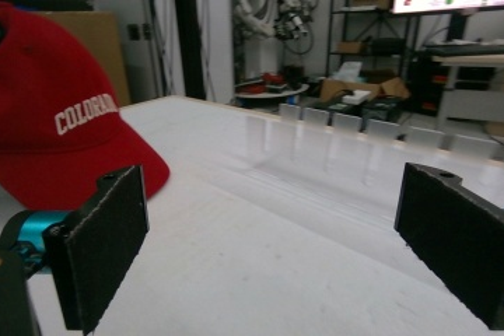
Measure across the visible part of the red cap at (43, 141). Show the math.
Physical span ≈ 14.8 cm
Edges: (9, 190), (98, 67)
Span in the image = √((98 - 9)² + (190 - 67)²) = 152 px
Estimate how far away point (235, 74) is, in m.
3.451
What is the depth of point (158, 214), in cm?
29.0
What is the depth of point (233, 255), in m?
0.236
